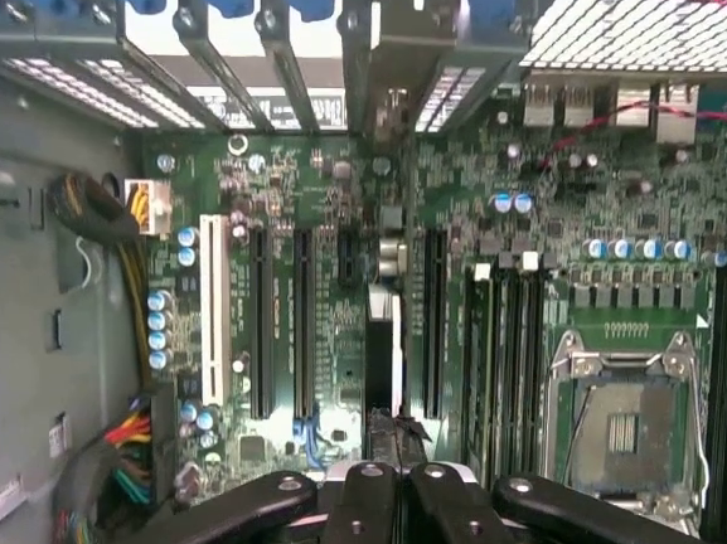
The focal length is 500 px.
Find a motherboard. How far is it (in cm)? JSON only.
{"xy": [552, 255], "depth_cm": 22.1}
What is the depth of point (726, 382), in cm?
24.5
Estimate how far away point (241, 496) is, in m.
0.10
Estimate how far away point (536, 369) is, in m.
0.24
